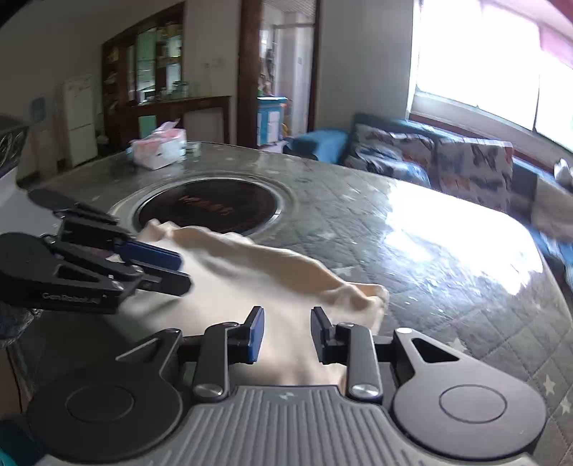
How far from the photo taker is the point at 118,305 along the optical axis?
0.432ft

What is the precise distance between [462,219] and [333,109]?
190.7 cm

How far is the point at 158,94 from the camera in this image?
2.239 meters

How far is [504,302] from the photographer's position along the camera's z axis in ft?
0.773

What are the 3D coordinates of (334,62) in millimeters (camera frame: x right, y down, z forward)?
(389, -1525, 1754)

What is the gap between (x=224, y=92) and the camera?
91.74 inches

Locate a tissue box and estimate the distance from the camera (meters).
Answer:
(158, 150), 0.537 meters

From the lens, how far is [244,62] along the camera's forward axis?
6.883 feet

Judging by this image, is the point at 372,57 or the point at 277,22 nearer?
the point at 372,57

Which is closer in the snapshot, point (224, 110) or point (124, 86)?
point (224, 110)

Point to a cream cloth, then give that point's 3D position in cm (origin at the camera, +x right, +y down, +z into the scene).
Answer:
(250, 272), at (-3.4, 2.1, 24.6)

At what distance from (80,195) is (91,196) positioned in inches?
1.99

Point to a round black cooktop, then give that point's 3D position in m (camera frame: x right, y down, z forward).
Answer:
(211, 208), at (-0.116, -0.064, 0.399)

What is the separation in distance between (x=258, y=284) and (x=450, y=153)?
1.870m

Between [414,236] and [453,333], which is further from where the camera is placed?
[414,236]

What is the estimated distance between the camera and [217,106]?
2.303 metres

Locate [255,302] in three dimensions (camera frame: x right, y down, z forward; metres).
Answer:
(-0.024, 0.041, 0.205)

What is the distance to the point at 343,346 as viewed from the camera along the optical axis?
0.304 feet

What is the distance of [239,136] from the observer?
8.338 ft

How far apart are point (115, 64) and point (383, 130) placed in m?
3.960
